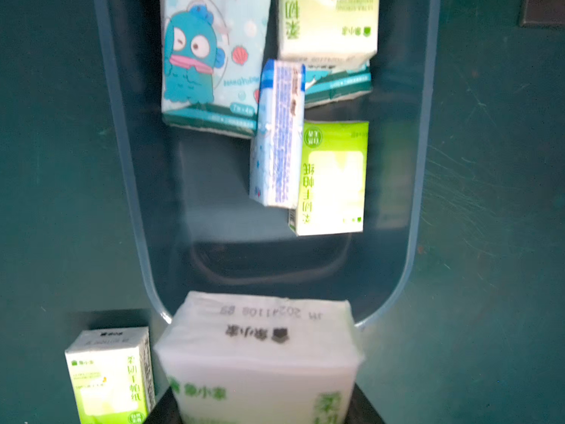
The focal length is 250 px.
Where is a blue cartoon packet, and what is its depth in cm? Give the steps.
Location: (215, 15)
Opposite edges: (163, 59), (262, 59)
Size in pixels = 262 - 163 = 99 px
Physical size: about 5.3 cm
Depth = focal length * physical size / size in pixels = 250 * 5.3 / 99 = 13.4 cm
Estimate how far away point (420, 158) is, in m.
0.15
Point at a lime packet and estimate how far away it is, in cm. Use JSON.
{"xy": [331, 204], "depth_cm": 18.6}
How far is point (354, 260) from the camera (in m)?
0.22
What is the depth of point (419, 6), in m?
0.14
